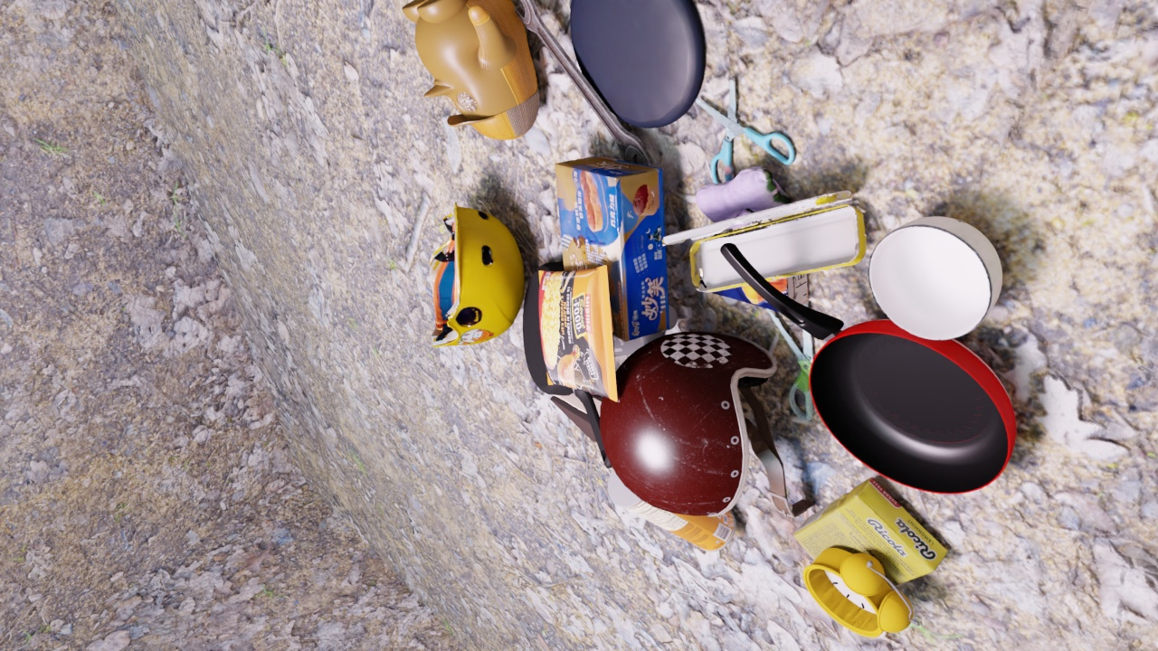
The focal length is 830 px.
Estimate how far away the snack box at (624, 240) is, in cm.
104.5
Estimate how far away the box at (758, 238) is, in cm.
87.7
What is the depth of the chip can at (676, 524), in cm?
119.3
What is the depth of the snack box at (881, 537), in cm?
104.0
